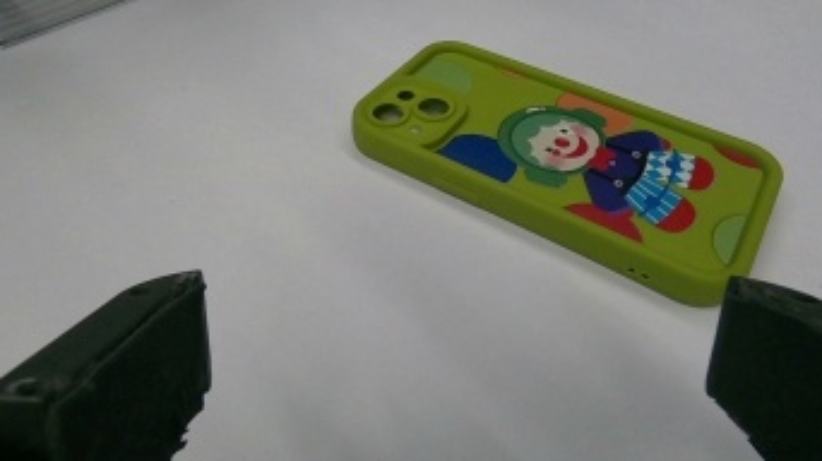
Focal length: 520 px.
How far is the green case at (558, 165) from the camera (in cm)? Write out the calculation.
Actual span ≈ 15.0 cm
Edges: (367, 96), (760, 238)
Apparent span = √((760 - 367)² + (238 - 96)²) = 418 px
Distance from the camera = focal length · actual span / apparent span = 520 · 15.0 / 418 = 18.7 cm
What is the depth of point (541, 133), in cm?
20.1
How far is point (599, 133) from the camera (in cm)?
20.0
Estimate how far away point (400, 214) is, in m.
0.192
